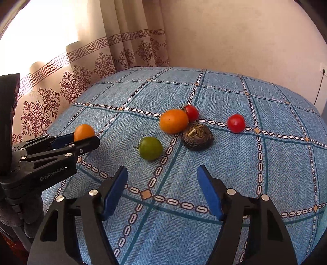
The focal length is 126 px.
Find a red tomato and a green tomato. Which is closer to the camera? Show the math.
Red tomato: pixel (191, 112), depth ≈ 18.1 cm
Green tomato: pixel (150, 148), depth ≈ 14.7 cm
Depths: 14.7 < 18.1
Answer: green tomato
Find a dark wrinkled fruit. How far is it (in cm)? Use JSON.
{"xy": [196, 137], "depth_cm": 14.9}
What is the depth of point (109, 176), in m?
0.15
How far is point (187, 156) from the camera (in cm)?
15.6
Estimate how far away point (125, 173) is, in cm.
10.1
